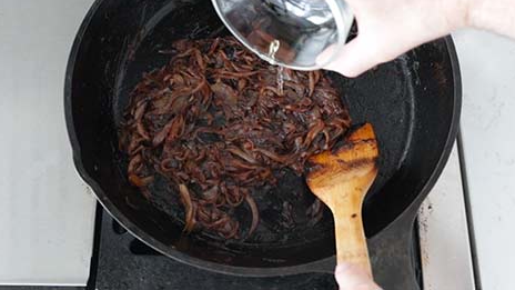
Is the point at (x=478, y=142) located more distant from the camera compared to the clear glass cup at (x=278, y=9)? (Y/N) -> Y
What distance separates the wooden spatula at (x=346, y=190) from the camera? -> 27.5 inches
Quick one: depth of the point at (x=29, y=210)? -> 27.9 inches
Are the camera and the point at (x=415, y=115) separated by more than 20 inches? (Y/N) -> Y
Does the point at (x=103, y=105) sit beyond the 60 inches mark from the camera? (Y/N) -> N
